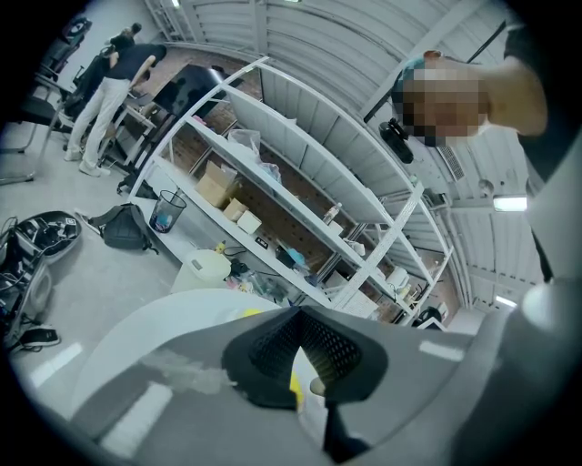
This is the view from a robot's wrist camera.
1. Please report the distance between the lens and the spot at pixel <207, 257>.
703 mm from the camera.
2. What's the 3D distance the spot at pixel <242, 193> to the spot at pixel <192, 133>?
Roughly 1088 mm in a straight line.
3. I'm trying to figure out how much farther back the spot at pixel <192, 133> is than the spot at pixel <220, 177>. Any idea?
Estimated 408 mm.
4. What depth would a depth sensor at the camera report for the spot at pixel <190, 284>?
Depth: 583 mm.
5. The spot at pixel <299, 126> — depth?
Around 1304 mm.
